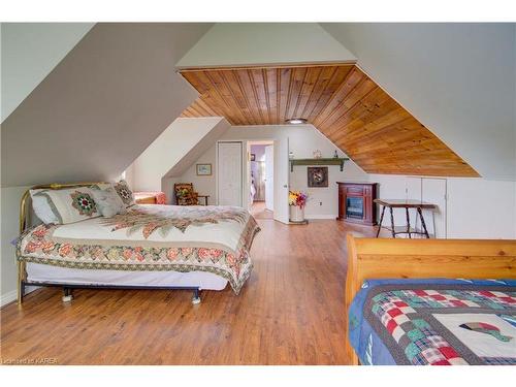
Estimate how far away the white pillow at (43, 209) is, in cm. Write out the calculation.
Edges: (35, 190), (51, 224)
Actual size ≈ 36.1 cm
Size in pixels = √((51 - 35)² + (224 - 190)²) = 38 px
Focal length ≈ 270 px
Depth = focal length · actual size / size in pixels = 270 · 36.1 / 38 = 256.5 cm
